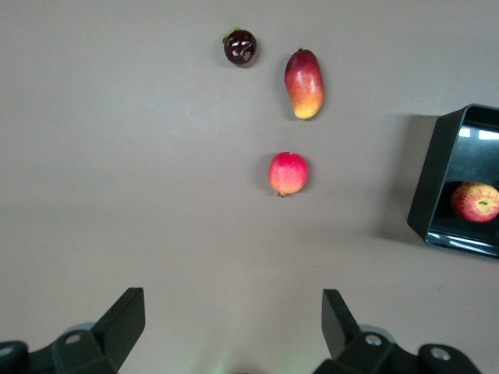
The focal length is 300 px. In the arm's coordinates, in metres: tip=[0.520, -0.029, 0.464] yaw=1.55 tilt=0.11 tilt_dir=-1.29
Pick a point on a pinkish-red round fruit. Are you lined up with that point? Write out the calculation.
Pinkish-red round fruit: at (288, 171)
Where the gripper would land: (270, 192)
Offset right in the picture ≈ 0.037 m
Offset up in the picture ≈ 0.049 m
Picture right, in the arm's axes = (cos(yaw), sin(yaw)) = (cos(1.55), sin(1.55)) = (0.021, 1.000)
Picture up, in the arm's axes = (-sin(yaw), cos(yaw)) = (-1.000, 0.021)
Move = offset right × picture right + offset up × picture up = 0.037 × (0.021, 1.000) + 0.049 × (-1.000, 0.021) = (-0.048, 0.038) m
Goal = tip + move = (0.520, -0.029) + (-0.048, 0.038) = (0.472, 0.009) m
Distance to move = √((-0.048)² + 0.038²) = 0.061 m
Lined up (within 0.02 m)? 0.061 ≥ 0.02, so no
